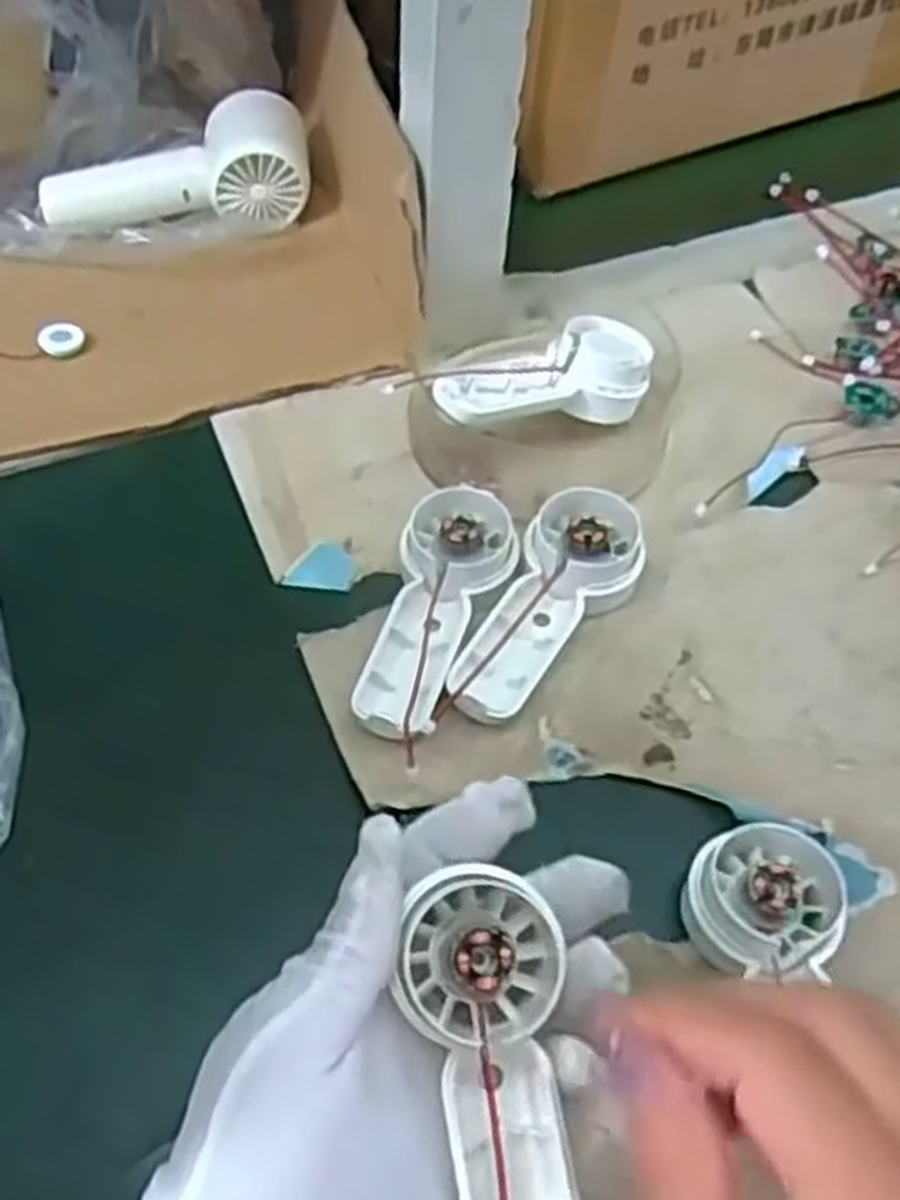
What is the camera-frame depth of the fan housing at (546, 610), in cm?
42.9
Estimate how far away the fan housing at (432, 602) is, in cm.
43.1
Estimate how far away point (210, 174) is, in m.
0.59
